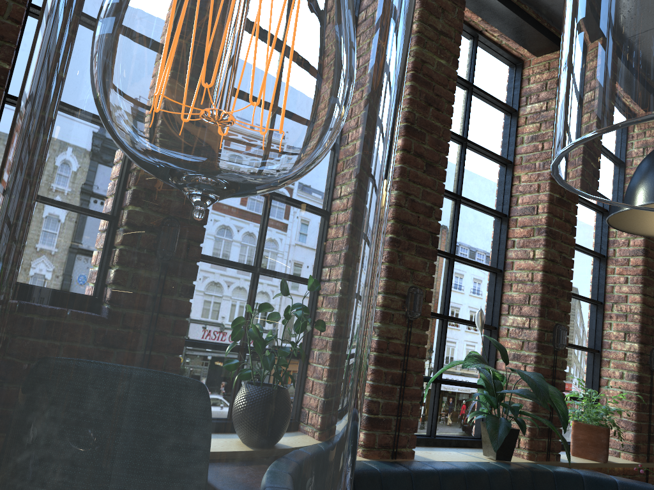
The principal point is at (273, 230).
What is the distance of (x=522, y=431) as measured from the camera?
2686 mm

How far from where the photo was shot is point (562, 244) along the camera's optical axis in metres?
3.29

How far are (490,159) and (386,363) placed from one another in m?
1.63

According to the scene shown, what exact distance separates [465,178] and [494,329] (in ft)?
2.96

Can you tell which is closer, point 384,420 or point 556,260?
point 384,420

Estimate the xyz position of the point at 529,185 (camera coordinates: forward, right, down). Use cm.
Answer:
(336, 153, -27)

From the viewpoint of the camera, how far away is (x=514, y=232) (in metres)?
3.37

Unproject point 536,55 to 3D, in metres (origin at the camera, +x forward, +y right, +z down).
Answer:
(3.51, 1.63, -1.09)

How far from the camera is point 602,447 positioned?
337cm

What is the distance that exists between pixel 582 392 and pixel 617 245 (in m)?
1.08

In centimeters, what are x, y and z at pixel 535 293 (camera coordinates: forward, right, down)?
(318, 148, 35)

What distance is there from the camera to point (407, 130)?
2.59m

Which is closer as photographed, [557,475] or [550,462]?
[557,475]

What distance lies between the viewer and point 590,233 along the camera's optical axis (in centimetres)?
405

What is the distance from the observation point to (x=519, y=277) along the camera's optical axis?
129 inches

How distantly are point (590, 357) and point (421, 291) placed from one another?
87.8 inches

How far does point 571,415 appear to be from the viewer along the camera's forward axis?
12.4 ft

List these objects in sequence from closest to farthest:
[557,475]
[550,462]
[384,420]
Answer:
[384,420] < [557,475] < [550,462]

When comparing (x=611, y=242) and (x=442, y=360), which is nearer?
(x=442, y=360)

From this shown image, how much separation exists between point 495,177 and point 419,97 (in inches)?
42.6

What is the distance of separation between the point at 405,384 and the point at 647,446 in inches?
95.2

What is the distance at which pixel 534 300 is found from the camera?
317 centimetres

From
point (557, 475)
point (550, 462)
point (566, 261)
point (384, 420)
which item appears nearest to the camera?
point (384, 420)
